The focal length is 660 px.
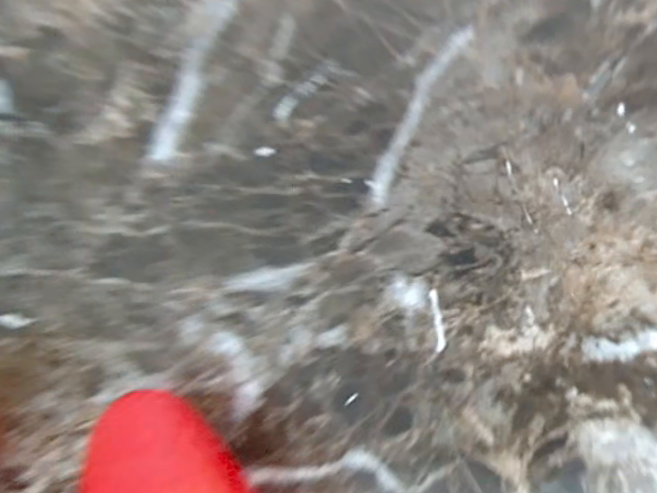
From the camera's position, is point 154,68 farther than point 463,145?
Yes

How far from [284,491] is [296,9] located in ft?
0.334

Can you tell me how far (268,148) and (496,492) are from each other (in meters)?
0.088

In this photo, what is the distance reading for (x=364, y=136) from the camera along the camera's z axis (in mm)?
153

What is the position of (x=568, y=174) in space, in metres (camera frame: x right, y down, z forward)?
(0.051, -0.014, 0.134)

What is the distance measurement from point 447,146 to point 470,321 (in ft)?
0.119

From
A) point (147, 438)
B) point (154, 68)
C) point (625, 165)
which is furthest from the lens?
point (154, 68)

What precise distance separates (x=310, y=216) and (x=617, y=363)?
0.245ft

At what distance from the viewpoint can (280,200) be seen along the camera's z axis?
0.526ft

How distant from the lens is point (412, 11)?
14.8cm

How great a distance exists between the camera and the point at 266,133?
6.38 inches

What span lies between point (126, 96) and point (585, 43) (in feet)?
0.354

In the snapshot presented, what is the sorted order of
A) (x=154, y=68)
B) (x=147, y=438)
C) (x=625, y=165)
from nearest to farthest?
(x=625, y=165) → (x=147, y=438) → (x=154, y=68)

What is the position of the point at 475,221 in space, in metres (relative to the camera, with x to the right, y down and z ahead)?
(0.032, -0.005, 0.142)

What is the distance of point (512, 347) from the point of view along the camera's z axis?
13.8cm

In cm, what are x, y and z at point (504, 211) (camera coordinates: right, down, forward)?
(3.8, -0.7, 13.9)

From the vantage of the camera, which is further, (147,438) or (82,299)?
(82,299)

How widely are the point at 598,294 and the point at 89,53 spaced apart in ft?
0.429

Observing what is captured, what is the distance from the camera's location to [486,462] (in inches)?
5.54

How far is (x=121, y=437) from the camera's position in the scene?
154 mm

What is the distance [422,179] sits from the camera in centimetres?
14.7

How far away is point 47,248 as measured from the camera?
18.4cm

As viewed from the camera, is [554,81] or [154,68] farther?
[154,68]
